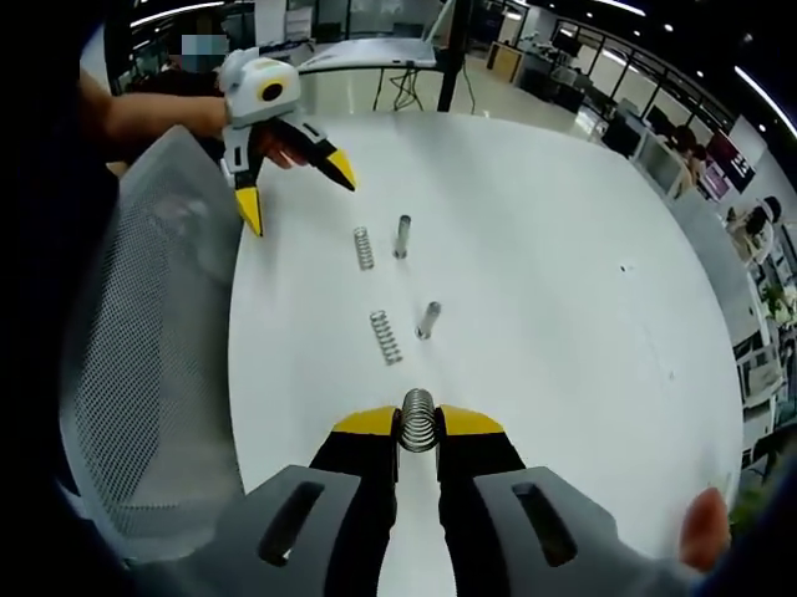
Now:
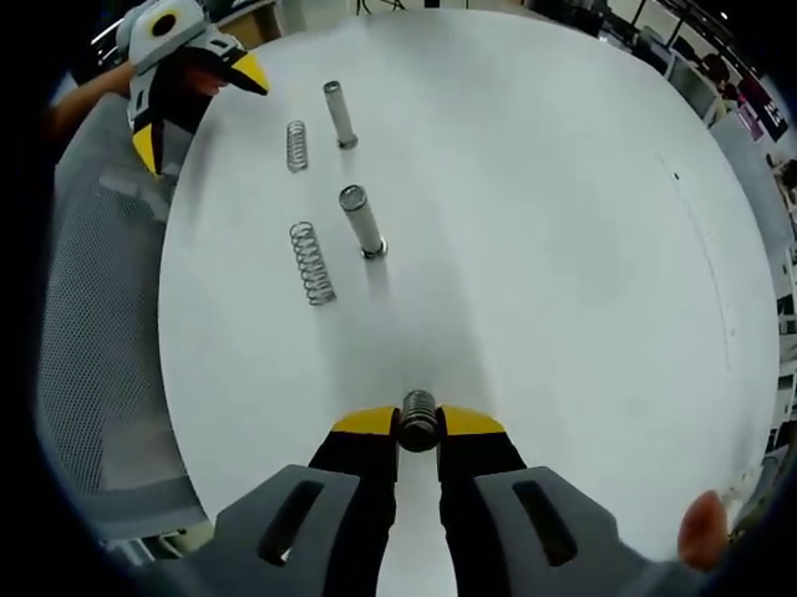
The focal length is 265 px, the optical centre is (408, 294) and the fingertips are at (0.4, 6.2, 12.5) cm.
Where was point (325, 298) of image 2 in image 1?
[396, 360]
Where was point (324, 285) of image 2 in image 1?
[395, 352]
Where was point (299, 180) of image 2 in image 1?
[367, 277]
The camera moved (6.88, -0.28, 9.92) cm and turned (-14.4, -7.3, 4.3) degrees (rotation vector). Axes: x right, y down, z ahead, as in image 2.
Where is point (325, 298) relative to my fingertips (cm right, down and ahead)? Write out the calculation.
In image 1: (396, 360)
Lens distortion: small
Corrected for the turn = (396, 360) rotated by (14.4, 7.3, -4.3) degrees = (432, 292)
Disparity in x = 432 − 325 = 107 px
Pixels from centre = 432 − 408 = 24 px
Depth = (focal length × move right − pixels from centre × move ahead) ÷ disparity = (265 × 6.88 − 24 × 9.92) ÷ 107 = (1823.2 − 238.08) ÷ 107 = 1585.12 ÷ 107 = 14.8 cm
Right of the camera ≈ -4.8 cm
Down from the camera ≈ 0.2 cm
Offset = (right, down, depth) − fingertips = (-4.8, 0.2, 14.8) − (0.4, 6.2, 12.5) = (-5.2, -6.0, 2.3) cm
Between the fingers? no
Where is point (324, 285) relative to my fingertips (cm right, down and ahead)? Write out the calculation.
In image 1: (395, 352)
Lens distortion: small
Corrected for the turn = (395, 352) rotated by (14.4, 7.3, -4.3) degrees = (431, 284)
Disparity in x = 431 − 324 = 107 px
Pixels from centre = 431 − 408 = 23 px
Depth = (focal length × move right − pixels from centre × move ahead) ÷ disparity = (265 × 6.88 − 23 × 9.92) ÷ 107 = (1823.2 − 228.16) ÷ 107 = 1595.04 ÷ 107 = 14.9 cm
Right of the camera ≈ -4.9 cm
Down from the camera ≈ -0.5 cm
Offset = (right, down, depth) − fingertips = (-4.9, -0.5, 14.9) − (0.4, 6.2, 12.5) = (-5.3, -6.7, 2.4) cm
Between the fingers? no
